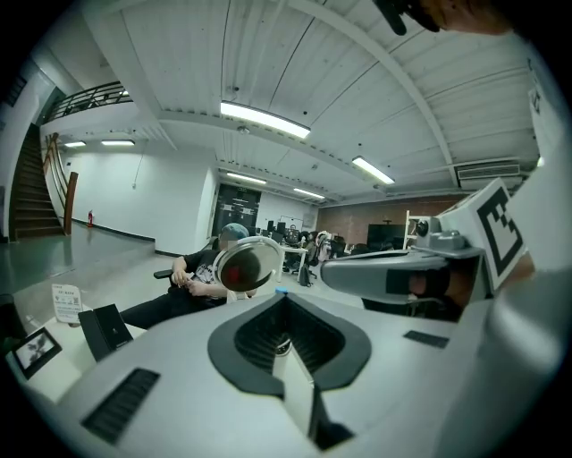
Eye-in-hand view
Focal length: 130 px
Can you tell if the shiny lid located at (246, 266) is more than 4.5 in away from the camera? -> yes
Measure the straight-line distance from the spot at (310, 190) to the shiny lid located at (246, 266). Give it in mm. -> Looks like 4722 mm.
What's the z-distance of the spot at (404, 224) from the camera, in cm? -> 294.9 cm, roughly.
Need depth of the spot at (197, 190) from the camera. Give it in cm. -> It's 295.0 cm away.
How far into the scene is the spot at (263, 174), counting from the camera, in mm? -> That's 4178 mm.
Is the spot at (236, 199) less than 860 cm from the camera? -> yes
